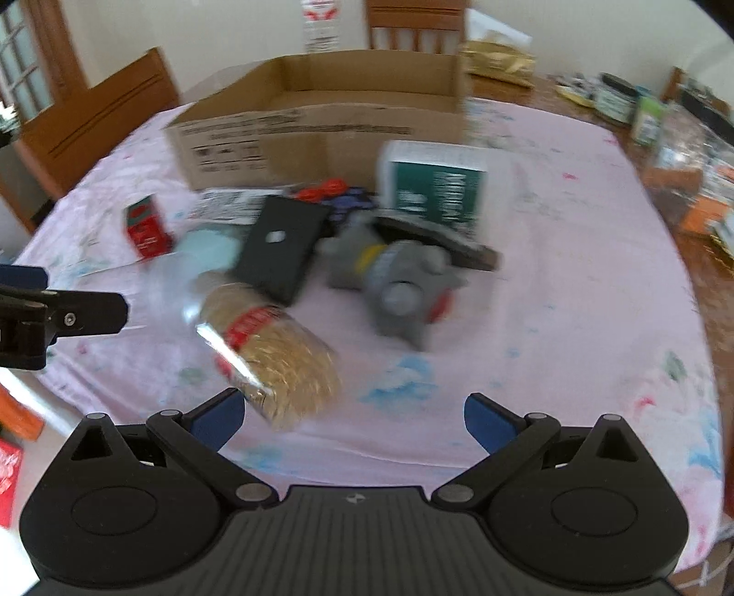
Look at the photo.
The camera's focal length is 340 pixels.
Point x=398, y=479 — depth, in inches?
It's about 5.7 in away.
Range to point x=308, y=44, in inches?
Estimated at 18.3 in.
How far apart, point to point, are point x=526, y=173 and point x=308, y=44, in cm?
Looks like 47.1 cm.
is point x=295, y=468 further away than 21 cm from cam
No.
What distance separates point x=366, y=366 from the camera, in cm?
I'd say 17.9 cm.
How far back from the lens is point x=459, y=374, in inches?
It's roughly 6.8 in from the lens.
